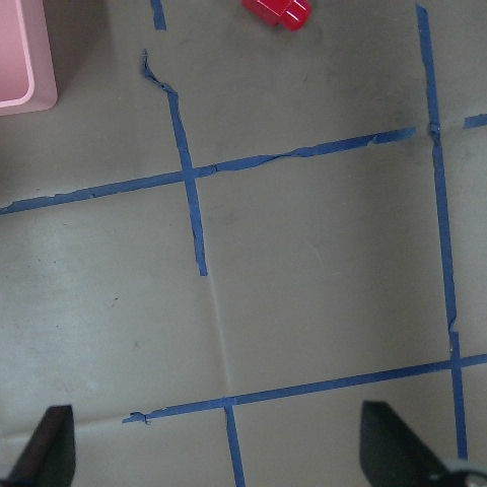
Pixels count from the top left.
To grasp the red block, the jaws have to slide right.
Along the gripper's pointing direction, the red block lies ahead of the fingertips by 26.9 centimeters.
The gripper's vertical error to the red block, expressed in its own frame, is 23.4 centimeters up.
